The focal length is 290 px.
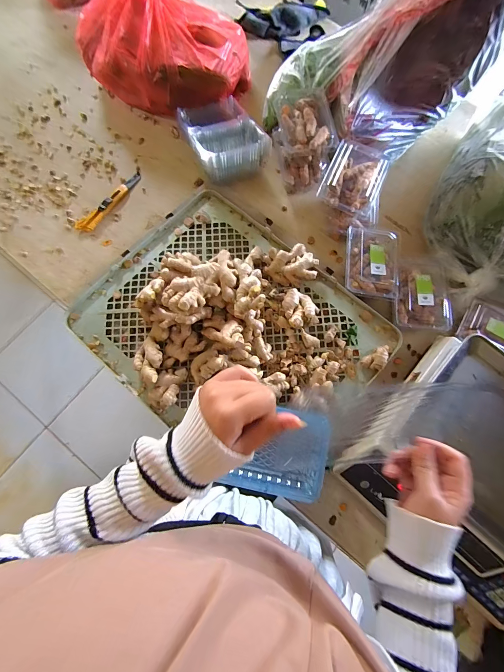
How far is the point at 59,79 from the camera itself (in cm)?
70.3

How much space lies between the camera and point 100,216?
616mm

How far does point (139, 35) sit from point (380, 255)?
65.0 centimetres

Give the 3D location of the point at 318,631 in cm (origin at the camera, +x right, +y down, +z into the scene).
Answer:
(4.3, 19.1, 19.0)

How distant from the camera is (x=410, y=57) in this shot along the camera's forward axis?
520mm

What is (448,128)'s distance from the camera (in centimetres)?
69.4

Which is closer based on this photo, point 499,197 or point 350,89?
point 499,197

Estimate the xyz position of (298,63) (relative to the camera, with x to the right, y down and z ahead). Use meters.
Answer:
(0.094, -0.548, 0.590)

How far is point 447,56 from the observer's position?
0.51m

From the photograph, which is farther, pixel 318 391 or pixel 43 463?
pixel 43 463

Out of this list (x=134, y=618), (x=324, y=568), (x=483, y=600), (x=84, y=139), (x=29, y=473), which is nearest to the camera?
(x=134, y=618)

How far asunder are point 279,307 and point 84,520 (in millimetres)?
420

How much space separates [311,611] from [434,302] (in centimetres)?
50.5

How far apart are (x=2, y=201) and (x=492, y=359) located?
0.98 meters

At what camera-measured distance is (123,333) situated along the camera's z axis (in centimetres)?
54.7

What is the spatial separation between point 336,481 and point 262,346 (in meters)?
0.28

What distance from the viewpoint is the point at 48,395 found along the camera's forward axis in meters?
1.34

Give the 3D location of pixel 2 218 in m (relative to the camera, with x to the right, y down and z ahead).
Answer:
(-0.522, -0.245, 0.614)

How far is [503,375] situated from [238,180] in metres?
0.62

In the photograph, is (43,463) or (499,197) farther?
(43,463)

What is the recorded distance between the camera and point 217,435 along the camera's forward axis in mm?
244

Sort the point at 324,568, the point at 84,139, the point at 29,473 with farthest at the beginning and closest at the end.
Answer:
1. the point at 29,473
2. the point at 84,139
3. the point at 324,568

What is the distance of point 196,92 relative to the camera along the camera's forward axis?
634 mm
